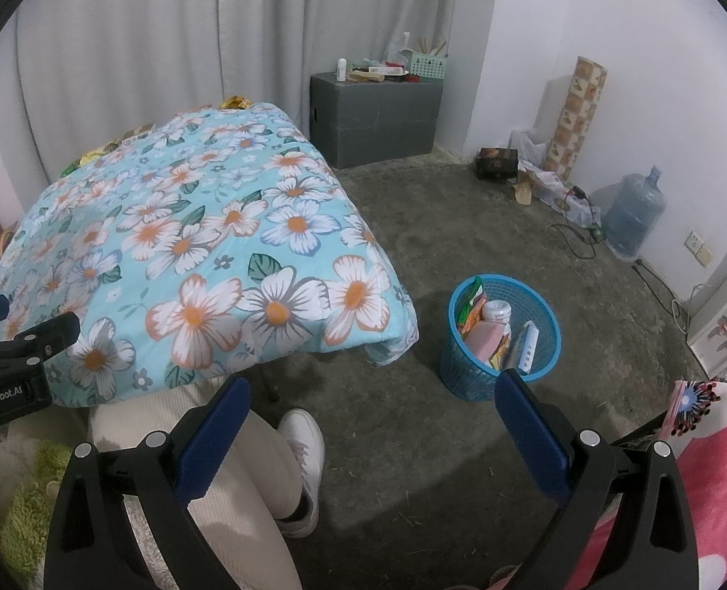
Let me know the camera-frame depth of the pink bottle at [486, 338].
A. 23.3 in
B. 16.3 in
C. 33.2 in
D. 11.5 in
A
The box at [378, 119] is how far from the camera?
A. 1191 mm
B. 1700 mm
A
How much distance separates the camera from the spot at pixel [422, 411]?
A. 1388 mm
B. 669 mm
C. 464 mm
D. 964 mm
B
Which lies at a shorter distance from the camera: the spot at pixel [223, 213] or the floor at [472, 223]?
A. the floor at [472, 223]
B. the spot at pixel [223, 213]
B
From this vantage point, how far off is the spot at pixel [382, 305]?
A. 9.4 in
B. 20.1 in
A
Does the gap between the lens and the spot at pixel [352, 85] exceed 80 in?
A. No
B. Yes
A
